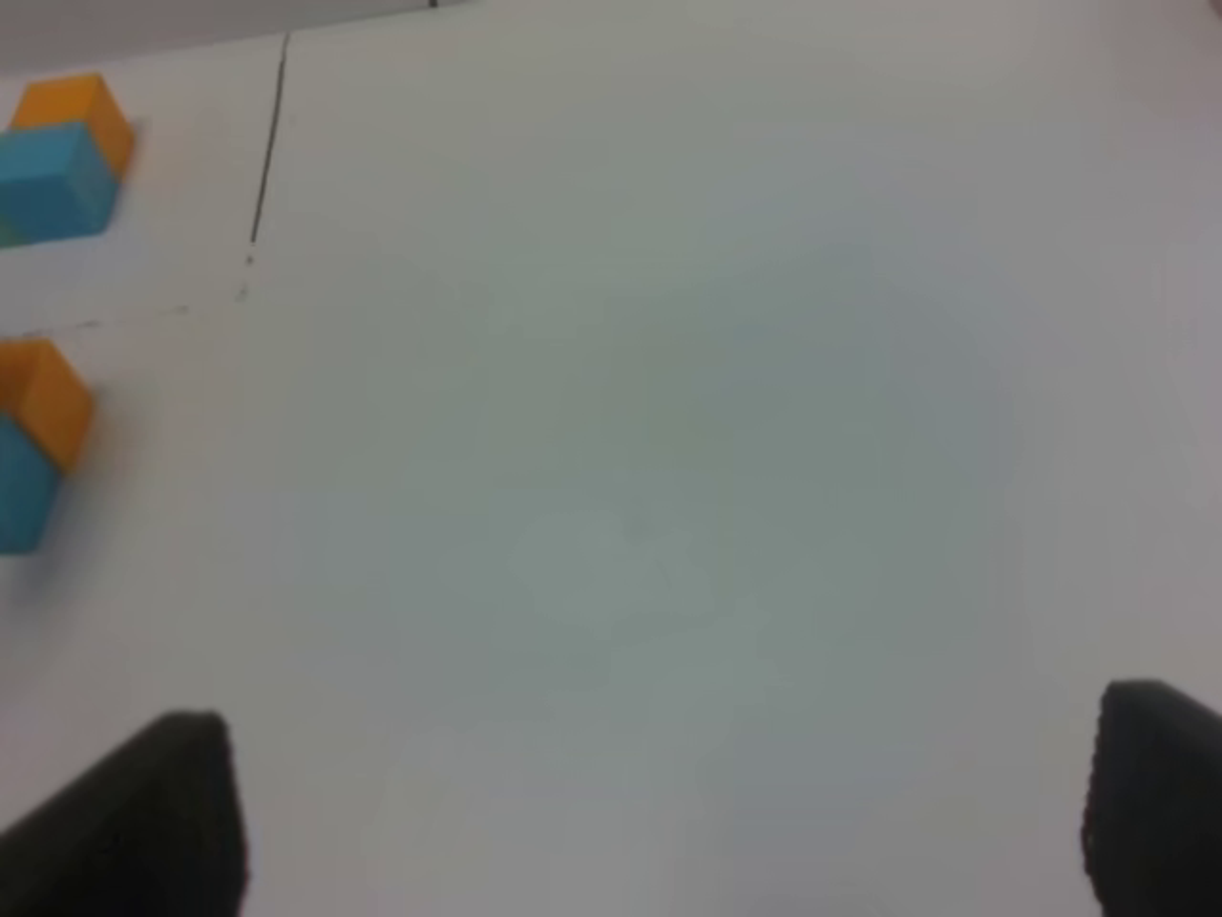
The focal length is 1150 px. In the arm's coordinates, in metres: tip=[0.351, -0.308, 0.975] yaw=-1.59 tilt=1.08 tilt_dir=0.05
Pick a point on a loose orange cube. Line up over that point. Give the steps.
Loose orange cube: at (41, 398)
Where the gripper would land: below the picture
Error right in the picture: about -0.235 m
Error up in the picture: about 0.237 m
Picture right, in the arm's axes = (cos(yaw), sin(yaw)) = (cos(-1.59), sin(-1.59)) = (-0.019, -1.000)
Picture up, in the arm's axes = (-sin(yaw), cos(yaw)) = (1.000, -0.019)
Move = error right * picture right + error up * picture up = -0.235 * (-0.019, -1.000) + 0.237 * (1.000, -0.019) = (0.241, 0.230) m
New position = tip + move = (0.351, -0.308) + (0.241, 0.230) = (0.592, -0.078) m
Distance to move = sqrt(0.241^2 + 0.230^2) = 0.333 m
Lined up to begin with (within 0.02 m)? 0.333 >= 0.02, so no
